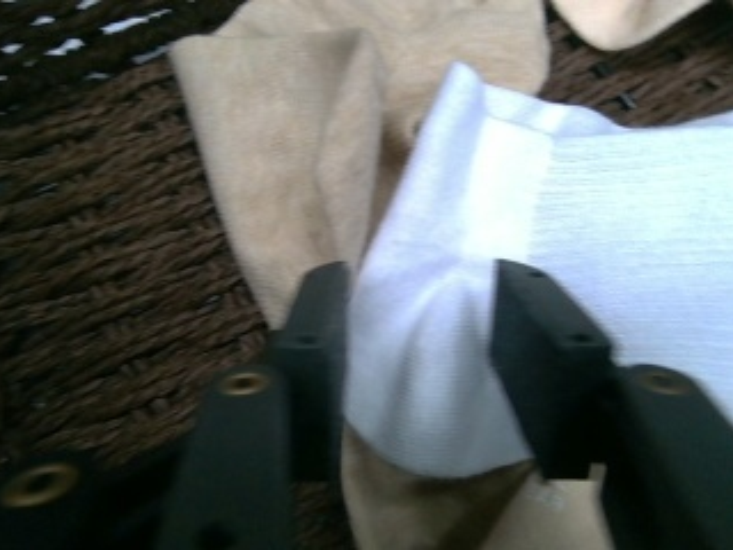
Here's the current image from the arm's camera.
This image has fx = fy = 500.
What's the depth of the white sock at (674, 264) in this frame? I need it in centimetres.
11.0
Please report the distance between the lens and the beige sock at (285, 147). I need it in centimetres.
12.8
Range to the surface at (92, 72)? I need it in centimetres.
15.1
The surface at (152, 177) or the surface at (482, 216), which one's closer?
surface at (482, 216)
Order the surface at (713, 156) and the surface at (195, 182) by distance to the camera: which is closest?
surface at (713, 156)
20 cm: is the surface at (715, 276) farther than that from the camera? Write 1 for yes and 0 for no.
0
